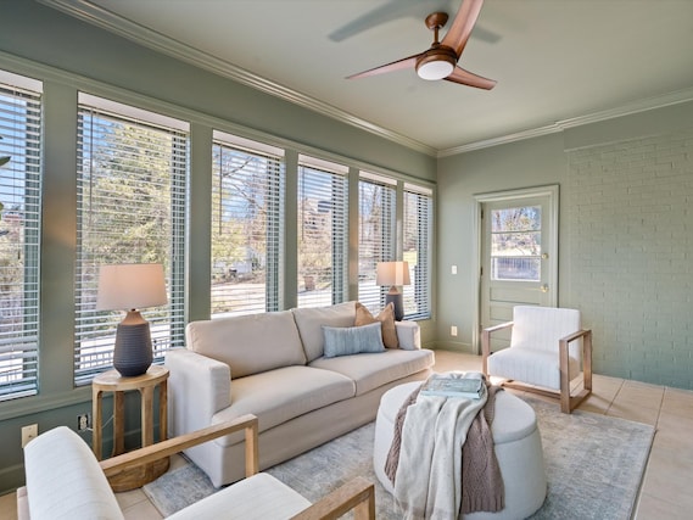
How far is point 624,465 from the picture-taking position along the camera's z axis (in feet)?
7.94

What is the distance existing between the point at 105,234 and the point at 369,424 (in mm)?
2382

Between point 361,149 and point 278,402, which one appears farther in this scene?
point 361,149

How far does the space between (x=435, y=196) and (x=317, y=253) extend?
2.51m

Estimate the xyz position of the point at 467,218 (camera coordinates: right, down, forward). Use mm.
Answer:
(1692, -584, 5437)

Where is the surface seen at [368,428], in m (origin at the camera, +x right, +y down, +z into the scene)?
(0.16, 1.29, 2.91)

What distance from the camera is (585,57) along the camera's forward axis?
10.3 feet

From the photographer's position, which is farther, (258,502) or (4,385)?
(4,385)

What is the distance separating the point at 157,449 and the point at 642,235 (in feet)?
15.8

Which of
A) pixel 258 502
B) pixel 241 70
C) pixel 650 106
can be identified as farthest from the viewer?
pixel 650 106

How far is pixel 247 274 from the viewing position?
339 centimetres

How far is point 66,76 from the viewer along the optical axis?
231 cm

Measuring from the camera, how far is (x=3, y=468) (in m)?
2.07

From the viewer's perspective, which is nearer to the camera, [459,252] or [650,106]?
[650,106]

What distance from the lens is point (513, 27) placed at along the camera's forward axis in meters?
2.71

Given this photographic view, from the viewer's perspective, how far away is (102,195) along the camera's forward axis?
2.51 metres

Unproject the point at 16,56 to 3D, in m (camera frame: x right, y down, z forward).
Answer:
(-1.93, -1.19, 2.13)

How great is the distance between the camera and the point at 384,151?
4.83 metres

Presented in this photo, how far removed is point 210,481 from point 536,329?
322 centimetres

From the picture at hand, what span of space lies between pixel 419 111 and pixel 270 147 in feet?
5.78

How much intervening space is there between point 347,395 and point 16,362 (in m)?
2.09

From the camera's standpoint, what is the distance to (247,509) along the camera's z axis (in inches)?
50.7

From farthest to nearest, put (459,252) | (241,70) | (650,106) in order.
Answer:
(459,252) → (650,106) → (241,70)
